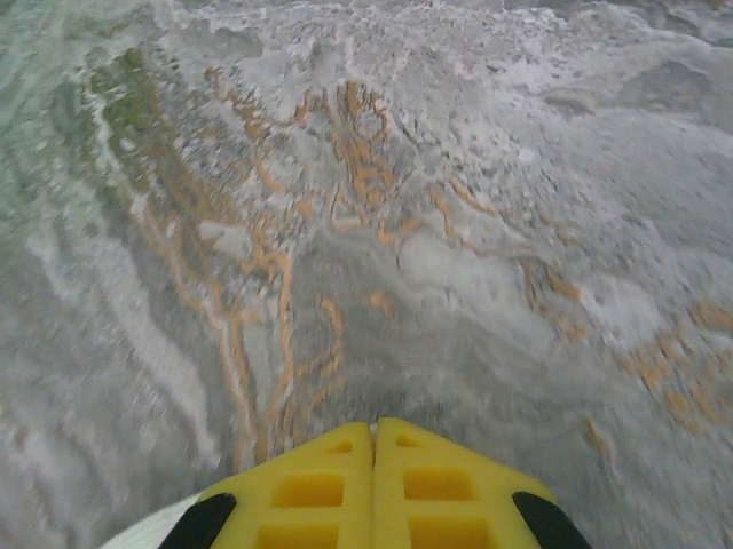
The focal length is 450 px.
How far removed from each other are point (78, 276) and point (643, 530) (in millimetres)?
152

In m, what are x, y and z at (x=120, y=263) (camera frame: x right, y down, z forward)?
(-0.068, -0.003, 0.123)

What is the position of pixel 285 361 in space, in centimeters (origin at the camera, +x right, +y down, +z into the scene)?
(-2.0, 2.1, 11.0)

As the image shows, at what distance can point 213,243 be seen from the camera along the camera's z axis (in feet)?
0.381

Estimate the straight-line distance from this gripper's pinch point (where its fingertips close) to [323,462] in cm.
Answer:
2.2

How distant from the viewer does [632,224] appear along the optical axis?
0.306ft

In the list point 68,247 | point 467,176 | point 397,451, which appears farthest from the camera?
point 68,247

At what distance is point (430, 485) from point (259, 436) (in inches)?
2.12

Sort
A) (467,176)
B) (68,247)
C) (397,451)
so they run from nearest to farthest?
(397,451) → (467,176) → (68,247)

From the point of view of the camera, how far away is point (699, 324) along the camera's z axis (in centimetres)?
9.0

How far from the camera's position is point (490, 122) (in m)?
0.101

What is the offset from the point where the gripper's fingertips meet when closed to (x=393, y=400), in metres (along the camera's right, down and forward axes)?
(0.005, -0.006, 0.010)

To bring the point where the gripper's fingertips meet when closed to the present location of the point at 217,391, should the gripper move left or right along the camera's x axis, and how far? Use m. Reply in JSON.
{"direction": "left", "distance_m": 0.040}

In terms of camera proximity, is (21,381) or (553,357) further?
(21,381)

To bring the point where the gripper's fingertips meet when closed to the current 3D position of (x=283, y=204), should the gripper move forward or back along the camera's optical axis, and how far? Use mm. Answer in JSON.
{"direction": "forward", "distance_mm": 19}

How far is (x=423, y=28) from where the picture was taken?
10.5cm

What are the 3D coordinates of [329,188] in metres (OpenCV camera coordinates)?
(-0.009, -0.021, 0.109)

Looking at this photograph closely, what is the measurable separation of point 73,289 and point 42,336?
0.057 feet

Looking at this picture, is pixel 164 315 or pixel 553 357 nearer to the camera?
pixel 553 357

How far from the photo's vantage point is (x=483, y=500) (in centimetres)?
6.2

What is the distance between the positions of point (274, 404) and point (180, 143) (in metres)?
0.073

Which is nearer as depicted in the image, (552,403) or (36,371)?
(552,403)

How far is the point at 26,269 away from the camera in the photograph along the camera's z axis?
0.427ft

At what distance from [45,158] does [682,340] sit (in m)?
0.171

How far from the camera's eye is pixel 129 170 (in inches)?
4.84

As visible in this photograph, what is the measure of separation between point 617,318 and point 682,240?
20 millimetres

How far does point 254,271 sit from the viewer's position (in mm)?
113
